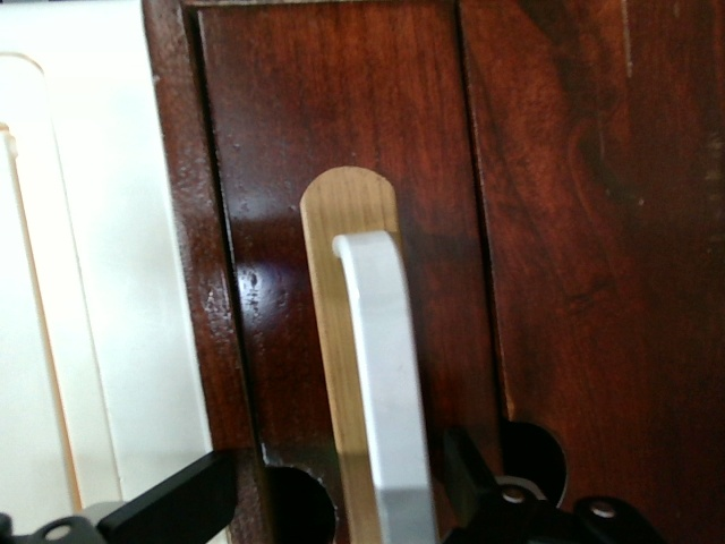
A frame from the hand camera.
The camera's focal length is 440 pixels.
Prompt: By how much, and which way, is the white handle seen at (368,254) off to the side of the gripper (millimetres)?
Response: 13 millimeters to the right.

Prompt: Tell me the up/down offset of the white handle seen at (368,254) relative to the end effector's line of sight in the wrist image. Give it in millimetres.
Response: 66 millimeters up.

